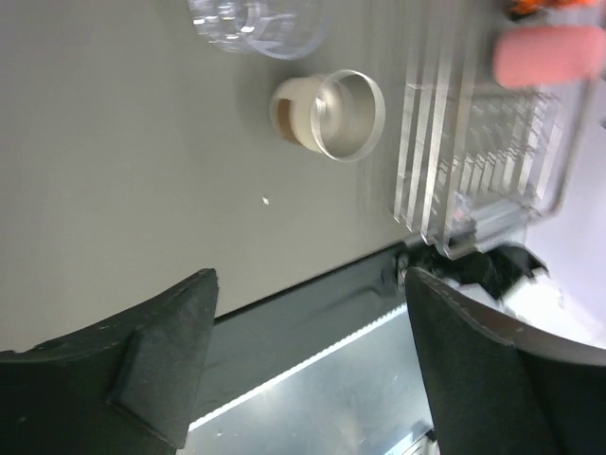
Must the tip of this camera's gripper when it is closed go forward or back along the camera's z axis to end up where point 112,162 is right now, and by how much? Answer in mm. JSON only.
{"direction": "forward", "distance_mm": 154}

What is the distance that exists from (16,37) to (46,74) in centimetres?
2.5

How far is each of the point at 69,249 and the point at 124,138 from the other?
0.103 m

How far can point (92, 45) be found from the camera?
0.271 metres

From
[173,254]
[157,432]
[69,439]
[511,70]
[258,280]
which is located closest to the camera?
[69,439]

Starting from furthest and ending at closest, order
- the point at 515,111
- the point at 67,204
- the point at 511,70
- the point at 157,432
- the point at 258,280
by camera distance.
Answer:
the point at 515,111, the point at 511,70, the point at 258,280, the point at 67,204, the point at 157,432

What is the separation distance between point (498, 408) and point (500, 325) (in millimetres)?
19

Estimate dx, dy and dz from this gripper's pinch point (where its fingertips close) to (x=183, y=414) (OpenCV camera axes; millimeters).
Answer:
(-38, 36, -41)

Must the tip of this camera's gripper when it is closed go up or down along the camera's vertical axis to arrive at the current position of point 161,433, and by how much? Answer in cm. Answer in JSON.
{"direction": "down", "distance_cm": 3.3}

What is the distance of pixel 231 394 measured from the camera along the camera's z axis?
1.493 feet

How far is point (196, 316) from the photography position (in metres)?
0.121

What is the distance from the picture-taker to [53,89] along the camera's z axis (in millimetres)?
266

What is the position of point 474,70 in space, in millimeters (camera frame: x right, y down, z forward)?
(243, -229, 533)

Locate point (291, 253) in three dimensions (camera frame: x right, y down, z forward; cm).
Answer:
(-2.0, 3.0, 44.4)

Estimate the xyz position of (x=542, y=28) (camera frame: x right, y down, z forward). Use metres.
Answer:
(0.302, -0.257, 0.472)

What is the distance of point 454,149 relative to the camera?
0.383 m

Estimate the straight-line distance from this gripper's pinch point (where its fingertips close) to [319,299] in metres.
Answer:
0.353

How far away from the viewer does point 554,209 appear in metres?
0.592

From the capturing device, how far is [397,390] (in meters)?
0.690

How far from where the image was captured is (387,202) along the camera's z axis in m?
0.515

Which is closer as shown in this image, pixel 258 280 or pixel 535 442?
pixel 535 442

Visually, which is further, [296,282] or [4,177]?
[296,282]

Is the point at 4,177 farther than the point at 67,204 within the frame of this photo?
No

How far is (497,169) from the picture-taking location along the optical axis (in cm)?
65.2

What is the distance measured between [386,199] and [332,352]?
0.235 metres

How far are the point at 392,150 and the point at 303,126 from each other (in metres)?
0.200

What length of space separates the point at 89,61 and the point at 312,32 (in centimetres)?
20.6
